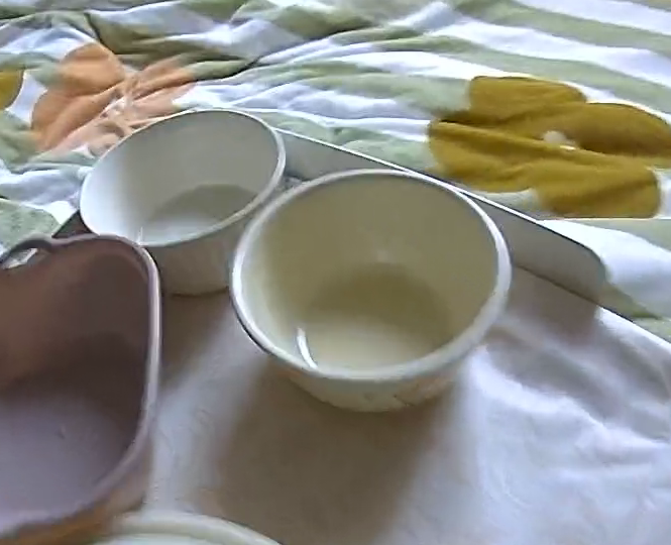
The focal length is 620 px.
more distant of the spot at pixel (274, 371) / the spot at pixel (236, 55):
spot at pixel (236, 55)
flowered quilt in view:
Yep.
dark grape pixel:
Not in this picture.
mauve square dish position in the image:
(26, 403)
